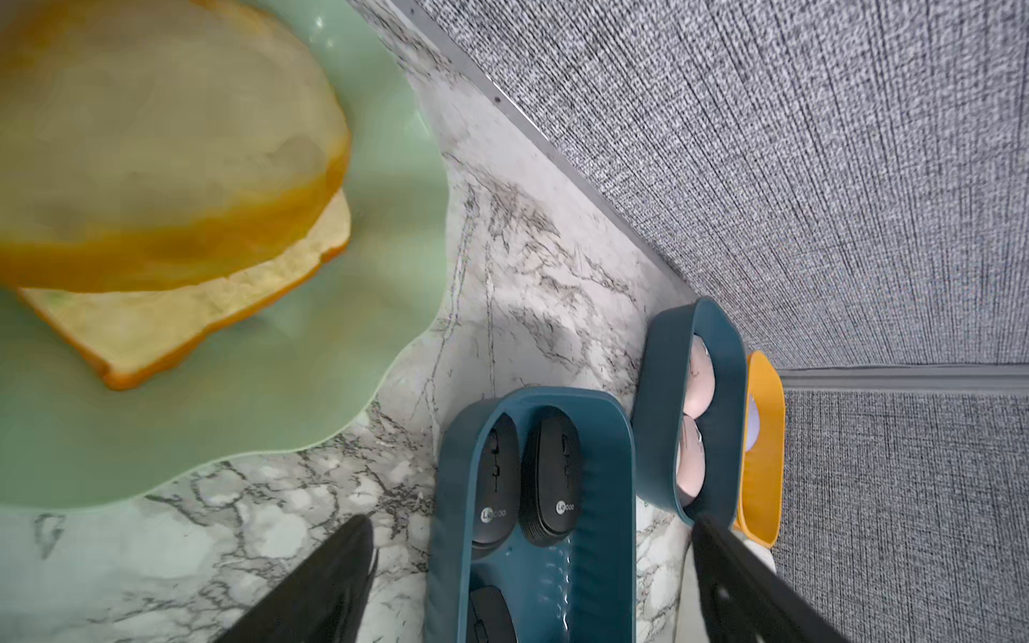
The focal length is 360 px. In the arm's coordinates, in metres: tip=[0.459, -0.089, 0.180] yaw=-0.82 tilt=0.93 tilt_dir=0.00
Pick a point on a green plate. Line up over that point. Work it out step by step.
Green plate: pixel (334, 400)
Going straight down, the gripper lands at: (340, 451)
Offset right in the image ≈ -0.019 m
Offset up in the image ≈ 0.030 m
Image right, in the arm's axes = (cos(yaw), sin(yaw)) = (cos(-0.82), sin(-0.82)) = (0.682, -0.731)
Image up, in the arm's axes = (-sin(yaw), cos(yaw)) = (0.731, 0.682)
Move = offset right × image right + offset up × image up = -0.019 × (0.682, -0.731) + 0.030 × (0.731, 0.682) = (0.009, 0.034) m
Target = tip + move = (0.459, -0.089) + (0.009, 0.034) = (0.468, -0.055) m
Distance to move = √(0.009² + 0.034²) = 0.035 m
Lined up before the move (within 0.02 m)? 0.035 ≥ 0.02, so no
